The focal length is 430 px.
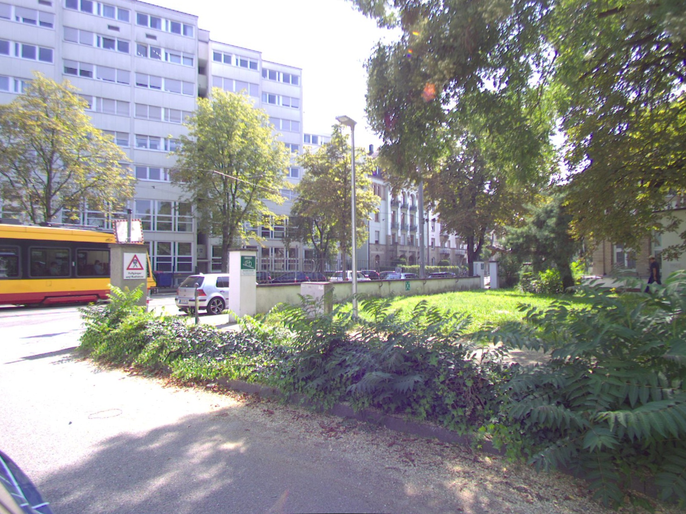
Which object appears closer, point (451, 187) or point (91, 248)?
point (91, 248)

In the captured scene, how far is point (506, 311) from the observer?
10909 mm

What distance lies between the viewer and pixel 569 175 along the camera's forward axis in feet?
35.4

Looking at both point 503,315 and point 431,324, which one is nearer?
point 431,324

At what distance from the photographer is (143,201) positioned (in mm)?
39112

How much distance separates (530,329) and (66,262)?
18.7m

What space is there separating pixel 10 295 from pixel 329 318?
1431 centimetres

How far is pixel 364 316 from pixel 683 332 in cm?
612

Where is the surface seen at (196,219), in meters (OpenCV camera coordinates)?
(-12.89, -3.19, 37.67)

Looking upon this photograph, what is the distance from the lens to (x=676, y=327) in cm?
737

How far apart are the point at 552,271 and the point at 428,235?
62.0 metres

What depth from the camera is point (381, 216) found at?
66.9 meters

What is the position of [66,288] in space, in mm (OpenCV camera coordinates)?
(-11797, 1278, 18295)

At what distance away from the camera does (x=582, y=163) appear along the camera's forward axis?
35.6ft

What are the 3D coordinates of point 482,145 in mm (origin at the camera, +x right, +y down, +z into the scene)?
(1581, -1234, 4848)

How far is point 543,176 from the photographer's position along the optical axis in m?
9.20

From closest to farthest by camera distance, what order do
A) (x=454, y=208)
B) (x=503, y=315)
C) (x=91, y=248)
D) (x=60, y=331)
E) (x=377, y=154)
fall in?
(x=377, y=154), (x=503, y=315), (x=60, y=331), (x=91, y=248), (x=454, y=208)

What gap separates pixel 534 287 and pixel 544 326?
14335 mm

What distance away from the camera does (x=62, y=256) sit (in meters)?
18.2

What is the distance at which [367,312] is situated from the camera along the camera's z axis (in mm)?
11281

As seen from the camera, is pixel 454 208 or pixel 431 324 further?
pixel 454 208

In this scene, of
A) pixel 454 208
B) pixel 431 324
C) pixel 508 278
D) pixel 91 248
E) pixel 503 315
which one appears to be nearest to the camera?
pixel 431 324

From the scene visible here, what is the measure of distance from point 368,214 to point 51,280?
14642 mm
